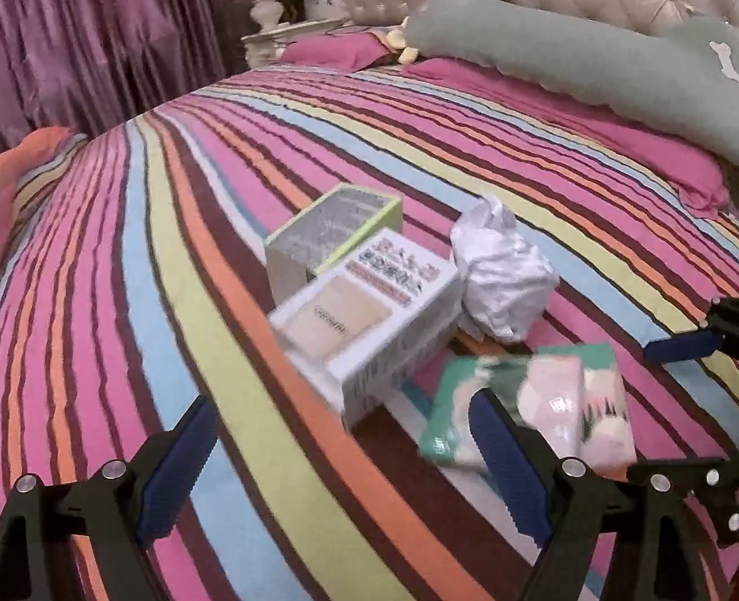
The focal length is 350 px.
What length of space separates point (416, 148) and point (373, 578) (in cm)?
40.4

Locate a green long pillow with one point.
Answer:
(596, 72)

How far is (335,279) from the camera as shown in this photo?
0.152 meters

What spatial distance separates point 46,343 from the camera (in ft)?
0.703

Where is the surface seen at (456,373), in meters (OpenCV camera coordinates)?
(0.043, 0.035, 0.163)

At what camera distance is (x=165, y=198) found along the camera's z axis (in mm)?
357

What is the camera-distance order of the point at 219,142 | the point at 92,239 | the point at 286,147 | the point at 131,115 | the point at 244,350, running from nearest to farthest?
1. the point at 244,350
2. the point at 92,239
3. the point at 286,147
4. the point at 219,142
5. the point at 131,115

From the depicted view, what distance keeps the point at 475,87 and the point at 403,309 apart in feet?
2.045

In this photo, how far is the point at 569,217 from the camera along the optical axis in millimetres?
275

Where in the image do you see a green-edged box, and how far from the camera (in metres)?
(335, 224), 0.188 metres

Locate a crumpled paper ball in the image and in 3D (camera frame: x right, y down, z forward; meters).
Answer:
(503, 273), at (0.065, -0.013, 0.159)

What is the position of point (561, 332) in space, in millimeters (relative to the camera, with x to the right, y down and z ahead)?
(122, 19, 196)

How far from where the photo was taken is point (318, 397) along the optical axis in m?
0.180

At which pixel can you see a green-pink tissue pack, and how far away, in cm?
(535, 403), 13.1 cm

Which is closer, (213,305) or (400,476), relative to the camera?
(400,476)

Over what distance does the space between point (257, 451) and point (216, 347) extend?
7.7 cm

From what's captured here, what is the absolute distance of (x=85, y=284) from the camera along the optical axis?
26.2 cm

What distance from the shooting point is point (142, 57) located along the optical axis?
1540mm

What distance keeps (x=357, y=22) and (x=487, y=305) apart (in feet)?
5.178

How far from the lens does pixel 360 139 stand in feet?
1.341

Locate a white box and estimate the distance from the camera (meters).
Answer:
[372,314], 0.139 meters

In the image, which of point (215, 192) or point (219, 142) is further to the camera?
point (219, 142)
